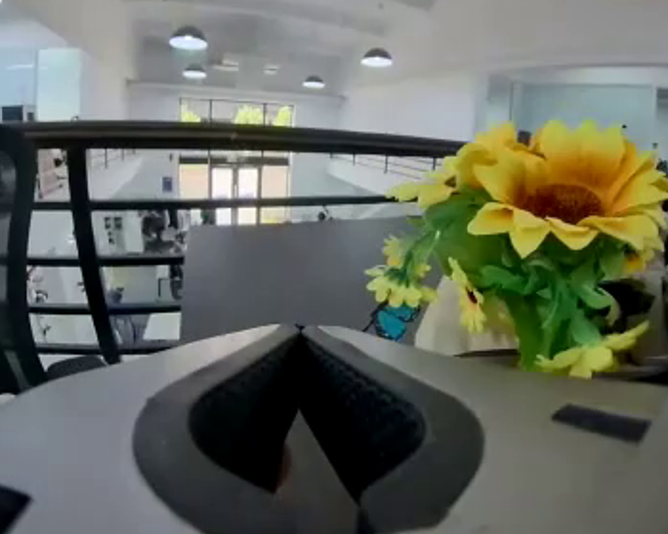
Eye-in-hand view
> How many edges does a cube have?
A cube has 12 edges.
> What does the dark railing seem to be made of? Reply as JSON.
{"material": "metal"}
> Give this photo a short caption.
Yellow flowers by an indoor balcony
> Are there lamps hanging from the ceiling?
Yes, several dome-shaped lamps hang from the ceiling.
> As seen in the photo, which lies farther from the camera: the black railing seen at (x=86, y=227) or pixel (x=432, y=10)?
pixel (x=432, y=10)
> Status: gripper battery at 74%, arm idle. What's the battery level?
The gripper battery is at 74%.
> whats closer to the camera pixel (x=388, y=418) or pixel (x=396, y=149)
pixel (x=388, y=418)
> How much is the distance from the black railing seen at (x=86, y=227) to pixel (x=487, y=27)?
559.7 cm
